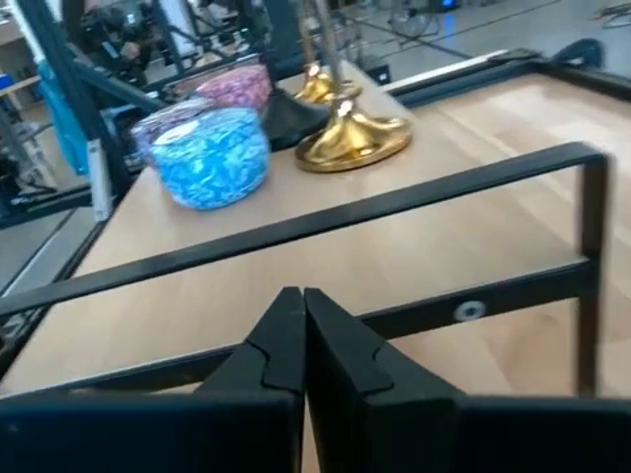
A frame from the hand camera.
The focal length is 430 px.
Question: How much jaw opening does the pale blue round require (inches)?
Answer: 2.3 in

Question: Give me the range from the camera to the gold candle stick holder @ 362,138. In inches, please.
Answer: 9.0 in

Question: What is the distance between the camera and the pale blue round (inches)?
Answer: 8.3 in

